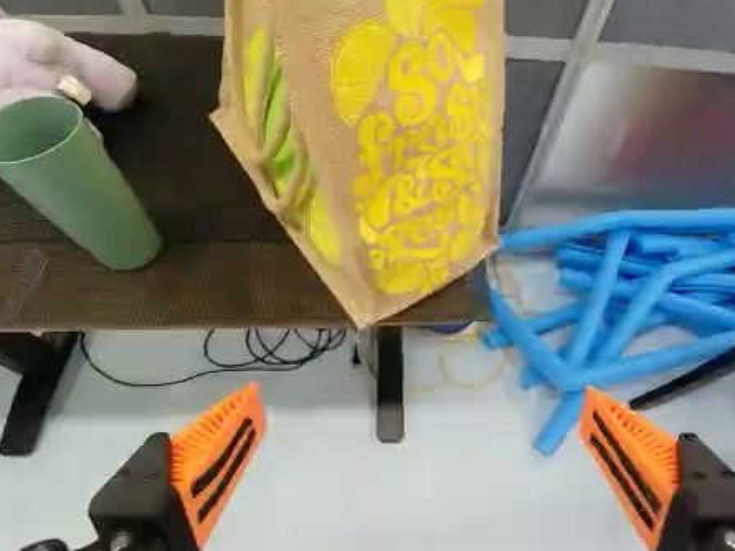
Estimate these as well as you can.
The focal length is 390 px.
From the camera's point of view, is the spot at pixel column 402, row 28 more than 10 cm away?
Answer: Yep.
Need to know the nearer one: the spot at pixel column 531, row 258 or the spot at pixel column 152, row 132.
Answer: The spot at pixel column 152, row 132.
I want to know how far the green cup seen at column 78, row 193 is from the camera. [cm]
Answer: The depth is 40.8 cm.
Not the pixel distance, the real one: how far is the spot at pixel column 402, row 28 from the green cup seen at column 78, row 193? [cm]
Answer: Close to 32.8 cm.
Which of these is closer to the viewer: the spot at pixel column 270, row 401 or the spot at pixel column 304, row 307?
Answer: That's the spot at pixel column 304, row 307.
